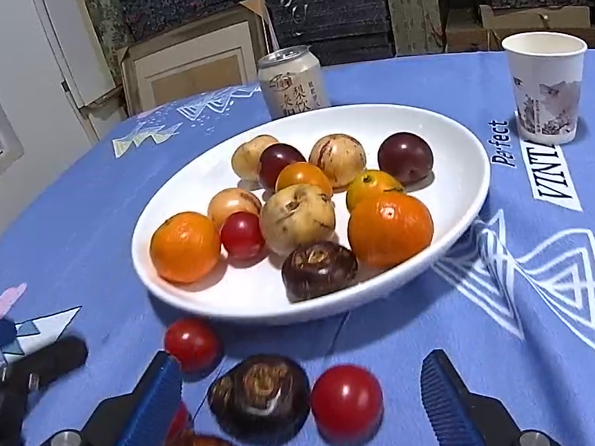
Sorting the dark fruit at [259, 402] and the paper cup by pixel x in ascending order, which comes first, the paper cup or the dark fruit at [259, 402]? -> the dark fruit
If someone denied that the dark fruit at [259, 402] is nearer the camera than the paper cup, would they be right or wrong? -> wrong
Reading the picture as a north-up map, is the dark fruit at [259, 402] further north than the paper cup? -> no
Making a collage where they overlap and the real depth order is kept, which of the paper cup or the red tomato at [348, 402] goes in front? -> the red tomato
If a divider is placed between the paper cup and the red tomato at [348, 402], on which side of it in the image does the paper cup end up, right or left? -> right
